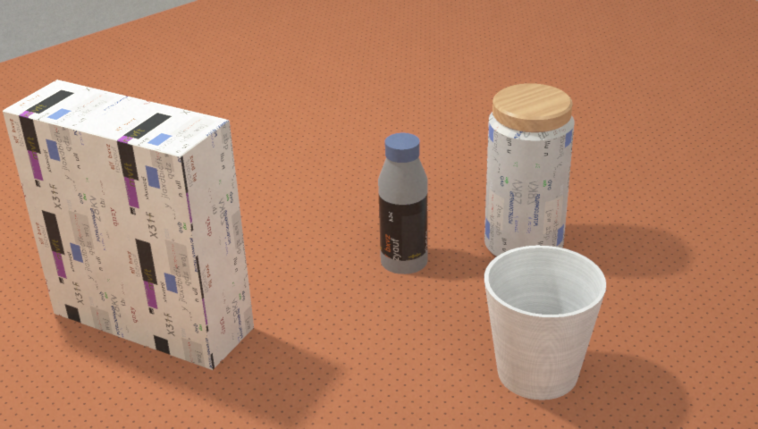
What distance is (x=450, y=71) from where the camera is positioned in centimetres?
128.7

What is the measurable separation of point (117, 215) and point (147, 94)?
1.661 feet

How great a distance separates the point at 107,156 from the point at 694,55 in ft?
2.76

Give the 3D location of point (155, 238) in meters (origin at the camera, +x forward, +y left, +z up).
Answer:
(0.769, 0.170, -0.018)

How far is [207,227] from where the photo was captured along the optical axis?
2.505 ft

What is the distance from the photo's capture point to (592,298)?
0.77 m

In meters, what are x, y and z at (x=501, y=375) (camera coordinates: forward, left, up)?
(0.792, -0.096, -0.126)

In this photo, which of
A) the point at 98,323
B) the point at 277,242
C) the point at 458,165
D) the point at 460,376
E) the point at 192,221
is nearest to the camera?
the point at 192,221

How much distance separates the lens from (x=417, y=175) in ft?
2.88

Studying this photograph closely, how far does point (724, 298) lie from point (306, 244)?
0.38m

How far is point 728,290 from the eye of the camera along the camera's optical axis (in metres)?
0.89

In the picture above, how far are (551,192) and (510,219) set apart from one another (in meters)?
0.04

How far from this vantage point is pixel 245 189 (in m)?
1.06

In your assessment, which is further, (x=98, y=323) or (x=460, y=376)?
(x=98, y=323)

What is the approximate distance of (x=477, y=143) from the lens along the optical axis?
3.694ft

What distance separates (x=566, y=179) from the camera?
89.2cm

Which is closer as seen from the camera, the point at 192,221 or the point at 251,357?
the point at 192,221

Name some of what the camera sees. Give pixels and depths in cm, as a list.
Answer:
- cup (537, 340): 73.7 cm
- jar (527, 167): 86.7 cm
